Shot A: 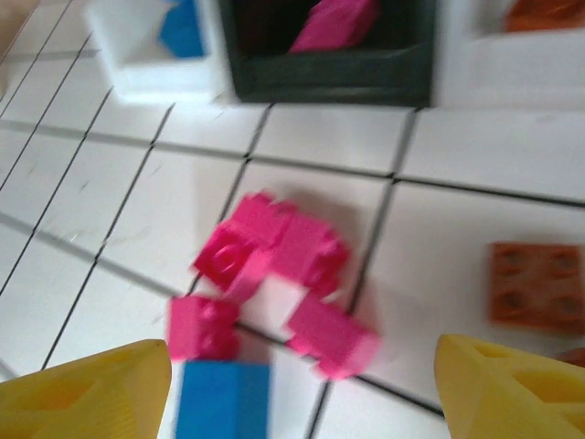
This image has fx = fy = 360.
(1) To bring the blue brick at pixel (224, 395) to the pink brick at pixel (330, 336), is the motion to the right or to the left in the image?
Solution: right
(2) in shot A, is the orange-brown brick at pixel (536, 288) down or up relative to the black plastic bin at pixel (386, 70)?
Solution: down
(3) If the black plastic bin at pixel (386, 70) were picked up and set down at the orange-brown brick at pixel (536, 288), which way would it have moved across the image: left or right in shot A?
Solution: right
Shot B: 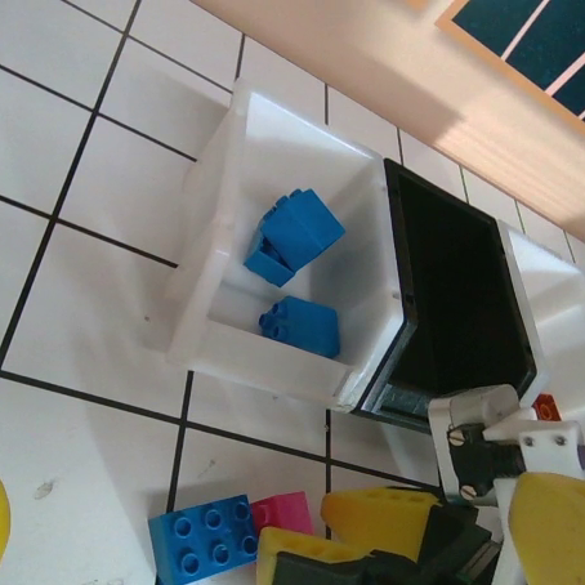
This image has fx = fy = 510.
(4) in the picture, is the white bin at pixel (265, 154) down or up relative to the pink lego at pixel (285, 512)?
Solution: up
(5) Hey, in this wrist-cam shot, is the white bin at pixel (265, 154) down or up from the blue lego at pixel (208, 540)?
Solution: up
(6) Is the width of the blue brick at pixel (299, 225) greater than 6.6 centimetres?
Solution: nope
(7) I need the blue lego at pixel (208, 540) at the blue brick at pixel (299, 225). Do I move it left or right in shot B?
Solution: right
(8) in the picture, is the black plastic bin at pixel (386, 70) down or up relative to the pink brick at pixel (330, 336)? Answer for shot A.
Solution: up
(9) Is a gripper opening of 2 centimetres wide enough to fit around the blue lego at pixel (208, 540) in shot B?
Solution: nope
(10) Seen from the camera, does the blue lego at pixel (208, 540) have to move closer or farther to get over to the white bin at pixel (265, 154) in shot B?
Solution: farther
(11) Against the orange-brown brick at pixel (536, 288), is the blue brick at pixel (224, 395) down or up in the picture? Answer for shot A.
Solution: down
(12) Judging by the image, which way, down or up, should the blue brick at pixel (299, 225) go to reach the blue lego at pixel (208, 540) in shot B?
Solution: down
